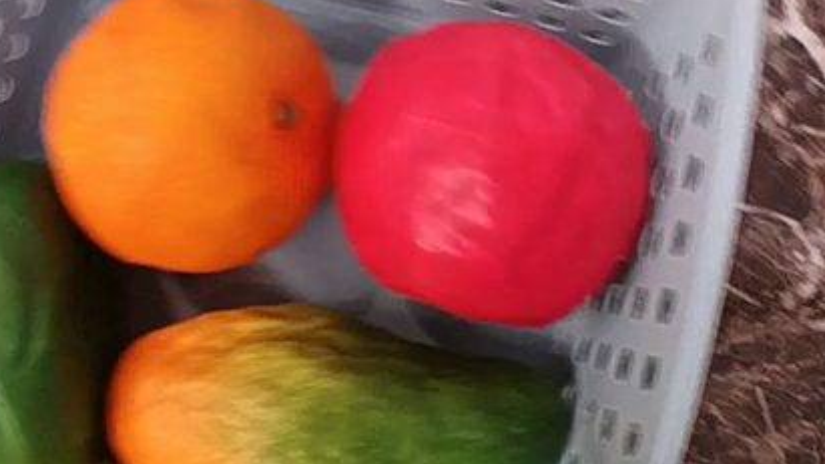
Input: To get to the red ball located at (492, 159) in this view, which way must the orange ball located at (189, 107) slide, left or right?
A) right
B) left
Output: A)
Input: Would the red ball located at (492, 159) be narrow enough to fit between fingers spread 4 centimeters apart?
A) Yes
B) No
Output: B)
